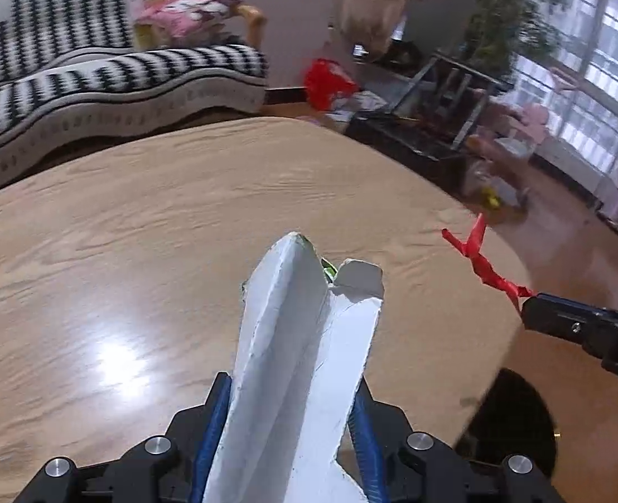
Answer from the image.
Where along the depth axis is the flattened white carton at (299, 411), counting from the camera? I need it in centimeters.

9.2 centimeters.

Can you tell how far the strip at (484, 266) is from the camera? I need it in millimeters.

184 millimeters.

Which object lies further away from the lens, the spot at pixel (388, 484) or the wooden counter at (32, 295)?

The wooden counter at (32, 295).

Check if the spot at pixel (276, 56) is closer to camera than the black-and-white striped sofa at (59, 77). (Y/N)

N.

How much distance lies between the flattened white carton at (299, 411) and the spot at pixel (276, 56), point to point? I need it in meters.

2.181 meters.

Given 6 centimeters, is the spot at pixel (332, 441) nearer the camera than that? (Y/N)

N.

